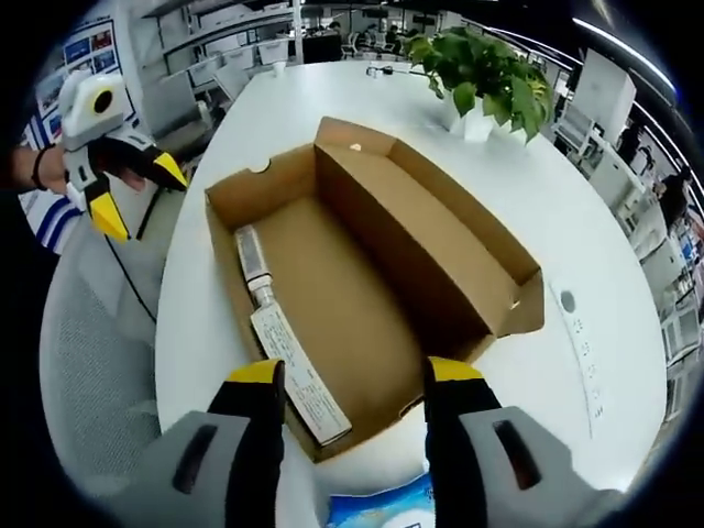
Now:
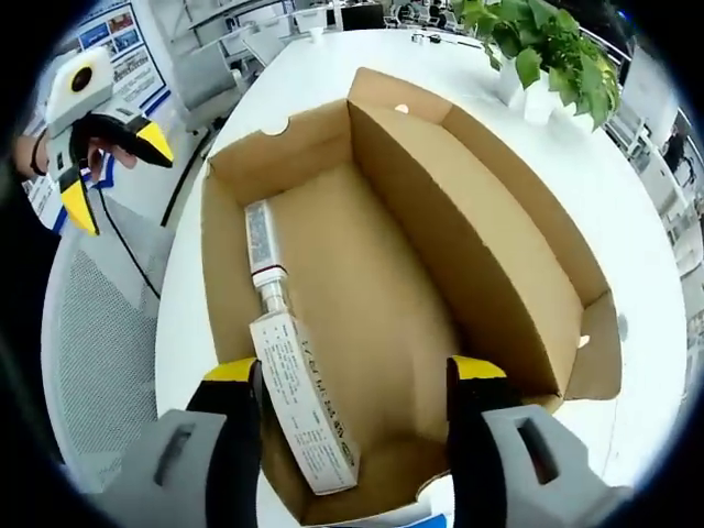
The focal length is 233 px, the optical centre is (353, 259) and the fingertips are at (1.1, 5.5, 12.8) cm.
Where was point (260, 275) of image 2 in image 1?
[253, 282]
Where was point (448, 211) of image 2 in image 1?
[394, 227]
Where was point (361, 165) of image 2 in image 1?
[325, 195]
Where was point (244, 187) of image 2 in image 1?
[234, 214]
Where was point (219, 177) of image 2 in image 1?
[214, 206]
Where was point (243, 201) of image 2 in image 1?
[232, 226]
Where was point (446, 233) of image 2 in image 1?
[393, 242]
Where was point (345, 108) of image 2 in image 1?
[313, 151]
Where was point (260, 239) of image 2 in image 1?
[250, 254]
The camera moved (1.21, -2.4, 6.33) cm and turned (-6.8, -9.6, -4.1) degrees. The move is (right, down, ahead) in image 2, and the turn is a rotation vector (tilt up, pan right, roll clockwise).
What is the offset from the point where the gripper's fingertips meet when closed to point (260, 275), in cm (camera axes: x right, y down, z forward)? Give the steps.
Same point in image 1: (253, 282)
Lens distortion: small
Without the rotation = (253, 282) rotated by (6.8, 9.6, 4.1) degrees = (296, 248)
Shift in x = 296 - 260 = 36 px
Pixels from centre = 296 - 353 = -57 px
Depth = (focal length * move right - pixels from centre * move ahead) / shift = (233 * 1.21 - (-57) * 6.33) / 36 = (281.93 - (-360.81)) / 36 = 642.74 / 36 = 17.9 cm
Right of the camera ≈ -7.6 cm
Down from the camera ≈ 1.3 cm
Offset = (right, down, depth) - fingertips = (-7.6, 1.3, 17.9) - (1.1, 5.5, 12.8) = (-8.7, -4.2, 5.1) cm
Would the fingertips close on that exact spot? no
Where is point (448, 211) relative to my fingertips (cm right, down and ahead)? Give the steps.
Same point in image 1: (394, 227)
Lens distortion: too large to triangulate
Estimated depth ≈ 13.3 cm
Right of the camera ≈ 5.9 cm
Down from the camera ≈ -3.0 cm
Offset = (right, down, depth) - fingertips = (5.9, -3.0, 13.3) - (1.1, 5.5, 12.8) = (4.8, -8.5, 0.5) cm
Would the fingertips close on that exact spot? no
